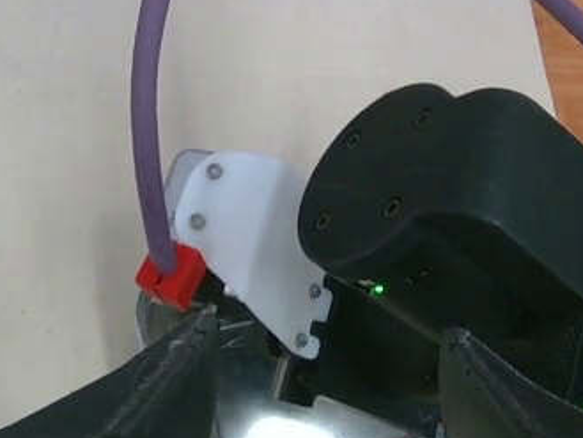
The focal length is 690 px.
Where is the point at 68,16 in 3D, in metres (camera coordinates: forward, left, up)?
(0.414, 0.129, 0.117)

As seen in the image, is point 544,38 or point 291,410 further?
point 544,38

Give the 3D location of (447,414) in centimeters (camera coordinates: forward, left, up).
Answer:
(13.0, -3.0, -3.8)

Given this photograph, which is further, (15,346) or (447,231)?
(15,346)

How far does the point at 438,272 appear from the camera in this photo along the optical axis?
6.64 inches

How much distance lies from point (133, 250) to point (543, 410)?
1.050 ft

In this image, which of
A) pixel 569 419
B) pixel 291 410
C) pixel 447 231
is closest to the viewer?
pixel 569 419

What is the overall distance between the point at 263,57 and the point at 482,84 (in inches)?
6.44

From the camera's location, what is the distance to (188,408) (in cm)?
11.8

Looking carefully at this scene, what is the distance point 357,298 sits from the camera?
26.9 centimetres

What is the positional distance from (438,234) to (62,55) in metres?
0.311

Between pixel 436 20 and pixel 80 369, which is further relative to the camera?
pixel 436 20

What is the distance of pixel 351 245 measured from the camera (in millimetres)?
173

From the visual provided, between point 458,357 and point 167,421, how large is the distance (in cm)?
5.3

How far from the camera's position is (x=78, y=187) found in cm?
38.9

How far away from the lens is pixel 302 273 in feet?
0.851

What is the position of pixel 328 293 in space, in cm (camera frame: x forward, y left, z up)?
(27.1, -1.5, -2.9)

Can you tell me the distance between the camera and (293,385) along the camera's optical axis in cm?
26.1

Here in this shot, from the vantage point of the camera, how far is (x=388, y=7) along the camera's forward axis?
19.18 inches

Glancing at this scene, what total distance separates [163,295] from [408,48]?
322 millimetres

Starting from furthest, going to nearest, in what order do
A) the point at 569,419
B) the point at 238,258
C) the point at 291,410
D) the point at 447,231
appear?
the point at 291,410
the point at 238,258
the point at 447,231
the point at 569,419

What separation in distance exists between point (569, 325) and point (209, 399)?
9.0 centimetres

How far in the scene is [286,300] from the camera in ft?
0.833
